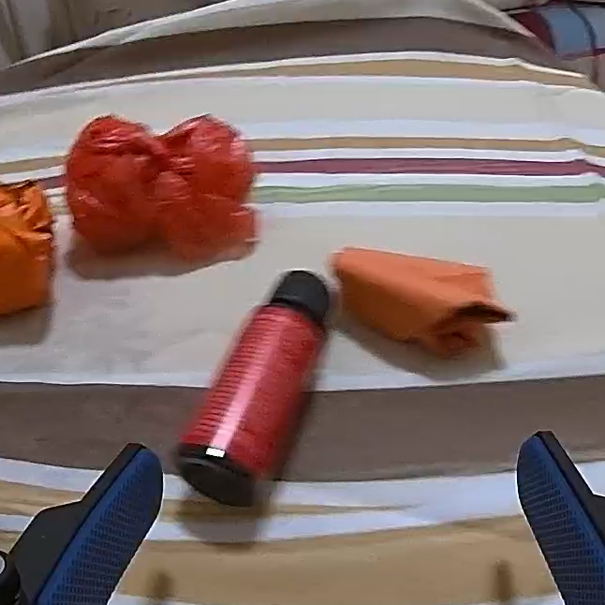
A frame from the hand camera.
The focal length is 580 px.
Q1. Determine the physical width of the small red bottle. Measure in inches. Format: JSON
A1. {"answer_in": 0.9}

